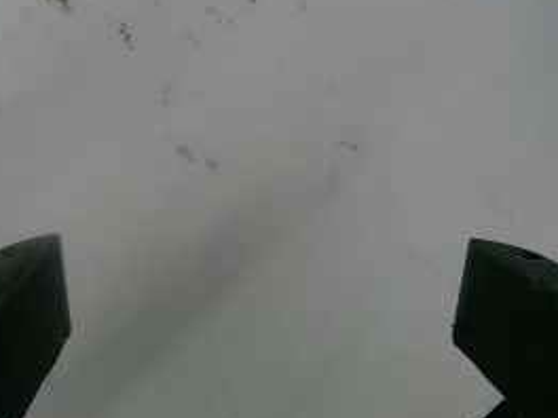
### How far away does the spot at column 41, row 150 sit from the point where this was shot? I need it in millimeters. Just the number.
165

### Could you work out the distance between the spot at column 106, row 224 and the spot at column 296, row 416? I need it in millimeters. Just the number.
120

### Measure how far the spot at column 330, row 286 and the spot at column 41, row 150 are from each other. I need it in millimeters. Just the number.
132

### Compared with the spot at column 447, row 267, is the spot at column 199, row 45 closer to the camera? (Y/N)
Y

### the depth at the spot at column 330, row 286? I need it in millimeters. Just the number.
206

### What's the camera depth reading for the spot at column 296, row 416? I need it in millimeters. Just the number.
205

### For this image, determine the depth of the spot at column 106, row 224. I need it in millimeters. Just the number.
174

### From the camera, how far is the spot at column 214, row 144? I need it in millimeters. Just the number.
185

